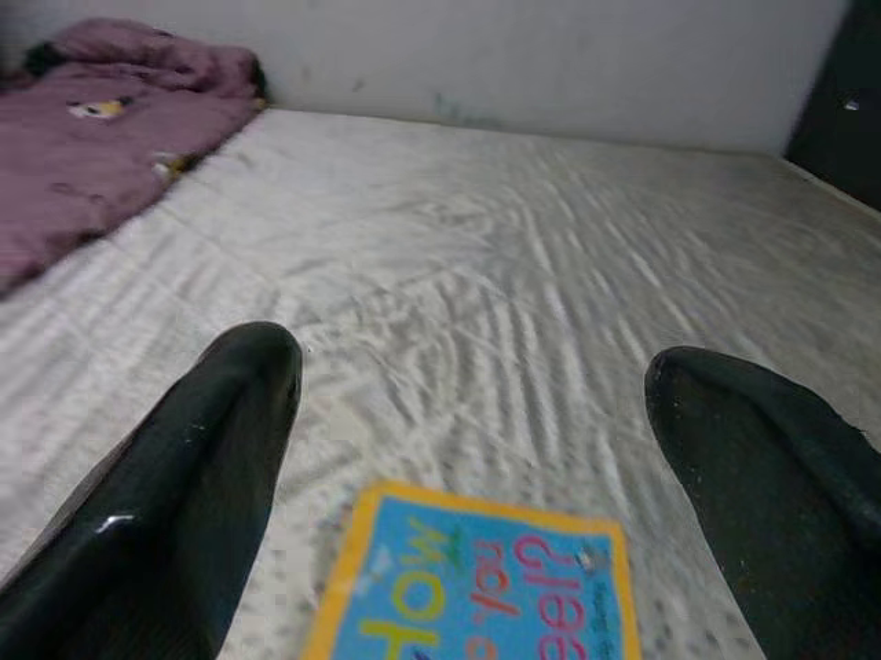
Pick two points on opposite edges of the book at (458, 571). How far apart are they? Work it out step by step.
Real size ≈ 18.8 cm
Opposite edges: (332, 571), (628, 571)
Apparent size = 628 - 332 = 296 px
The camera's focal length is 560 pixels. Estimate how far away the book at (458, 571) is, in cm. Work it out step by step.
Depth = focal length * real size / apparent size = 560 * 18.8 / 296 = 35.6 cm
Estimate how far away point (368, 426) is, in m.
0.461
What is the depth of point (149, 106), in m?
1.049
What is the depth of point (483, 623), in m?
0.326
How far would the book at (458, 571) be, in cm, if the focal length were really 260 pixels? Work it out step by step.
Depth = focal length * real size / apparent size = 260 * 18.8 / 296 = 16.5 cm
